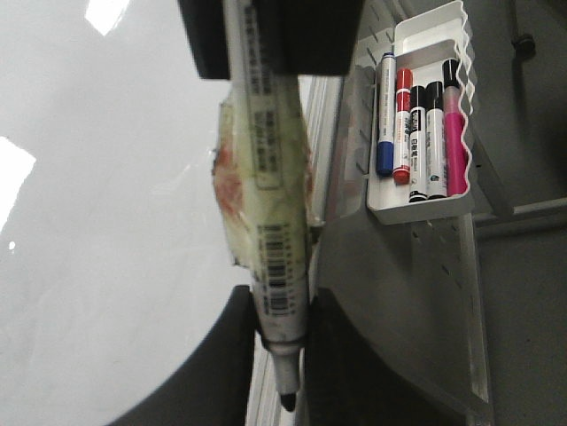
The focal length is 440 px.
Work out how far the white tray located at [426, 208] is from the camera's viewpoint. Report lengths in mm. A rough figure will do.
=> 364 millimetres.
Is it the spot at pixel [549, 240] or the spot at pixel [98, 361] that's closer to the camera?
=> The spot at pixel [98, 361].
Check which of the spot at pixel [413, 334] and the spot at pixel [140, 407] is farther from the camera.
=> The spot at pixel [413, 334].
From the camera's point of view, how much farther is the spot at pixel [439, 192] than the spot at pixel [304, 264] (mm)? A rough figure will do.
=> 273 millimetres.
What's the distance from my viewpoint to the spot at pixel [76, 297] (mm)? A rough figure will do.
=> 178 millimetres.
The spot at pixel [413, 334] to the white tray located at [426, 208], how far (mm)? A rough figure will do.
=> 123 millimetres.
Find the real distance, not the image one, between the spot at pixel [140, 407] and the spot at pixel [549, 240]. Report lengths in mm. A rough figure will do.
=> 1029 millimetres.
